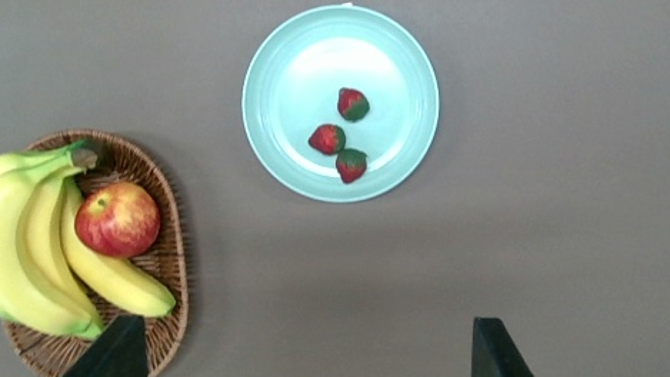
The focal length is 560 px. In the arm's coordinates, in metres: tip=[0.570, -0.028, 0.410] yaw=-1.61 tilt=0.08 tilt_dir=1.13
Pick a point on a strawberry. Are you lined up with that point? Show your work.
Strawberry: at (352, 160)
Spot straight below the gripper: (365, 158)
Error right in the picture ≈ -0.013 m
Error up in the picture ≈ -0.001 m
Picture right, in the arm's axes = (cos(yaw), sin(yaw)) = (cos(-1.61), sin(-1.61)) = (-0.039, -0.999)
Picture up, in the arm's axes = (-sin(yaw), cos(yaw)) = (0.999, -0.039)
Move = error right × picture right + error up × picture up = -0.013 × (-0.039, -0.999) + (-0.001) × (0.999, -0.039) = (0.000, 0.013) m
New position = tip + move = (0.570, -0.028) + (0.000, 0.013) = (0.570, -0.015) m
Length of the move = √(0.000² + 0.013²) = 0.013 m
Lined up (within 0.02 m)? 0.013 < 0.02, so yes
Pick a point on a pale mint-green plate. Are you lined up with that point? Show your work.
Pale mint-green plate: at (330, 49)
Spot straight below the gripper: (365, 158)
Error right in the picture ≈ -0.034 m
Error up in the picture ≈ 0.113 m
Picture right, in the arm's axes = (cos(yaw), sin(yaw)) = (cos(-1.61), sin(-1.61)) = (-0.039, -0.999)
Picture up, in the arm's axes = (-sin(yaw), cos(yaw)) = (0.999, -0.039)
Move = error right × picture right + error up × picture up = -0.034 × (-0.039, -0.999) + 0.113 × (0.999, -0.039) = (0.114, 0.030) m
New position = tip + move = (0.570, -0.028) + (0.114, 0.030) = (0.684, 0.002) m
Length of the move = √(0.114² + 0.030²) = 0.118 m
Lined up (within 0.02 m)? 0.118 ≥ 0.02, so no
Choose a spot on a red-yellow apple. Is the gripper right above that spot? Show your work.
Red-yellow apple: at (117, 220)
Spot straight below the gripper: (365, 158)
Error right in the picture ≈ -0.236 m
Error up in the picture ≈ -0.051 m
Picture right, in the arm's axes = (cos(yaw), sin(yaw)) = (cos(-1.61), sin(-1.61)) = (-0.039, -0.999)
Picture up, in the arm's axes = (-sin(yaw), cos(yaw)) = (0.999, -0.039)
Move = error right × picture right + error up × picture up = -0.236 × (-0.039, -0.999) + (-0.051) × (0.999, -0.039) = (-0.042, 0.238) m
New position = tip + move = (0.570, -0.028) + (-0.042, 0.238) = (0.528, 0.210) m
Length of the move = √((-0.042)² + 0.238²) = 0.242 m
Lined up (within 0.02 m)? 0.242 ≥ 0.02, so no
